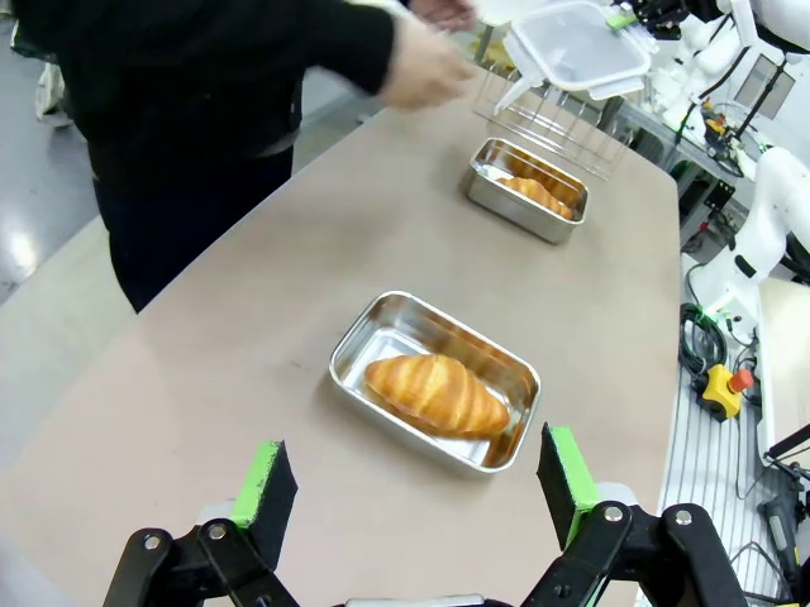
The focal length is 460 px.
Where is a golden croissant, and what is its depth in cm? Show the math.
Position in the image: (432, 391)
Edge pixels: (395, 358), (487, 437)
Apparent size = sqrt((487 - 395)^2 + (437 - 358)^2) = 121 px
Real size ≈ 12.0 cm
Distance = focal length * real size / apparent size = 460 * 12.0 / 121 = 45.6 cm
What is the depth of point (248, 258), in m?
0.511
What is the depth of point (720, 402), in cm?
69.1
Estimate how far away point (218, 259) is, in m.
0.499
